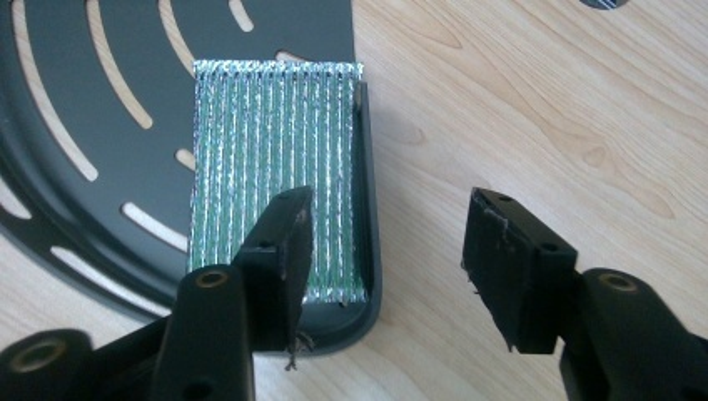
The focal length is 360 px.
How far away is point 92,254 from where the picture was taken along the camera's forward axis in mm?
188

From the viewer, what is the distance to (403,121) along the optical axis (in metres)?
0.214

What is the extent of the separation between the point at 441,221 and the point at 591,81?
0.437 ft

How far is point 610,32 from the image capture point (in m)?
0.232

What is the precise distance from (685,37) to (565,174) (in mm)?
129

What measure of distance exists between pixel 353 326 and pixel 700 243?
8.35 inches

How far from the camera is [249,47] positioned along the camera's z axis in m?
0.213

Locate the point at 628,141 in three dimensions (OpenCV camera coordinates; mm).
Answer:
(169, -36, 221)

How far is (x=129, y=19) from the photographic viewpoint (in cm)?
21.1

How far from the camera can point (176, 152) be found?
0.661 ft

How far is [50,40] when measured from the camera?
8.10 inches

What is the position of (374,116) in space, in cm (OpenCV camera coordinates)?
(1.3, -4.9, 21.3)

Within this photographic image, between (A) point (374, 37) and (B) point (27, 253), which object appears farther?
(A) point (374, 37)

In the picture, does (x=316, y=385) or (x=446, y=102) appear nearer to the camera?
(x=316, y=385)

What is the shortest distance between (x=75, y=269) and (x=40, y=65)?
0.409ft

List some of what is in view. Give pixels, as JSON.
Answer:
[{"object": "board", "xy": [268, 149]}]

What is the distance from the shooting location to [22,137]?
19.5cm

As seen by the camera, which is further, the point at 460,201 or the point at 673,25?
the point at 673,25
